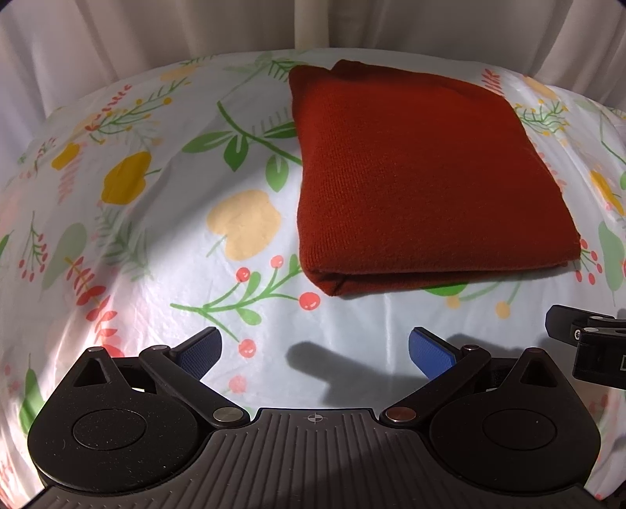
In this image, the point at (463, 77) is behind the floral-print table cover at (164, 243) by roughly 90 mm.
Relative to the point at (347, 244), the point at (67, 230) is further back by 75 mm.
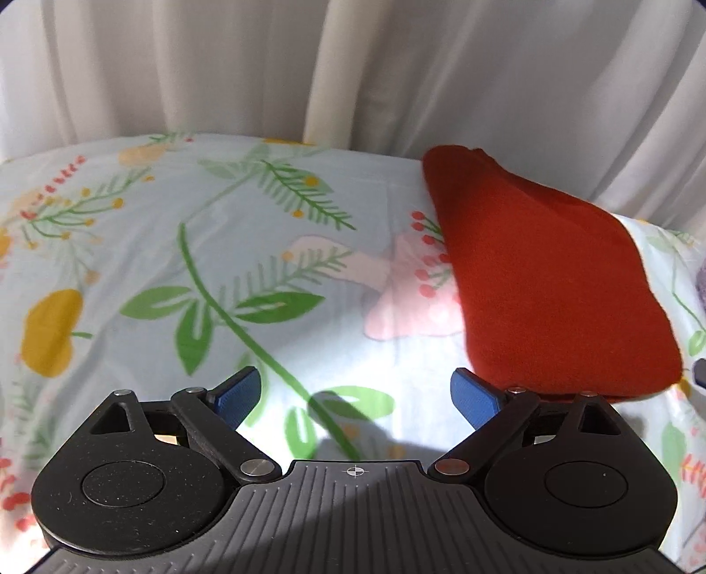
In this image, the point at (565, 170) is behind the point at (537, 426) by roughly 305 mm.
Relative to the point at (280, 369), the point at (563, 58) is further back by 69 mm.
